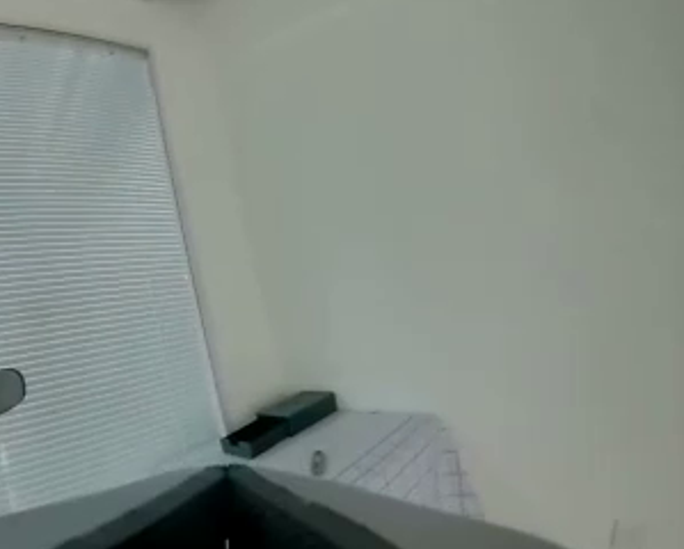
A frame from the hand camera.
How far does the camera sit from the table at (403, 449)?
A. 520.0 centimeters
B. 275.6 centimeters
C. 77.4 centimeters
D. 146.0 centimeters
C
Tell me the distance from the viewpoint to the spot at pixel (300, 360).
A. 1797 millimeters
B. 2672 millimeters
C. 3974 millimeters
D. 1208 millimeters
D
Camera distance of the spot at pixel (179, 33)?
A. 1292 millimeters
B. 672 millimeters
A
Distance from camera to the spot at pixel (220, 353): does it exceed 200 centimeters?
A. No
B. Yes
A
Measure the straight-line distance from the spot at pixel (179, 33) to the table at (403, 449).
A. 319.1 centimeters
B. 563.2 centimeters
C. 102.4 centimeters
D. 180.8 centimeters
D
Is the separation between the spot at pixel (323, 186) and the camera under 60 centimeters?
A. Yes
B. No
B
